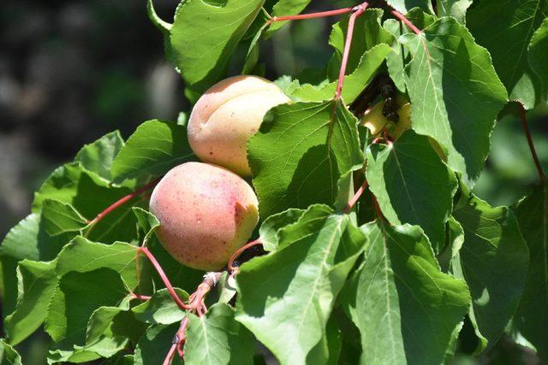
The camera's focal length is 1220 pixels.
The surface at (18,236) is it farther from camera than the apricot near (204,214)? yes
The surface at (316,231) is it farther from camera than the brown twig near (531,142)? no
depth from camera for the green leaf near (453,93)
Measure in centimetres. 50.2 cm
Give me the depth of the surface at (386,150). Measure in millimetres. 498 mm
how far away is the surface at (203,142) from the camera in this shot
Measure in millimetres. 544 mm
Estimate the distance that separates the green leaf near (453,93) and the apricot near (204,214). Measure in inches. 4.6 in
